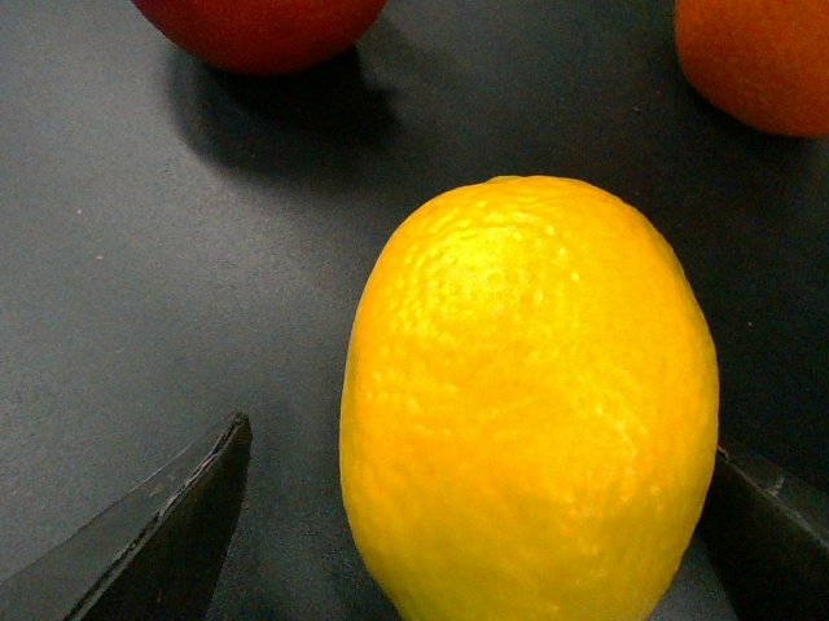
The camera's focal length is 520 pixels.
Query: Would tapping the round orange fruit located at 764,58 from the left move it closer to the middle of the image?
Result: no
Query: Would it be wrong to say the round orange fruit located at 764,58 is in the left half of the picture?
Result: yes
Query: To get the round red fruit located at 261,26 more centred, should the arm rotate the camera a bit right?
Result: no
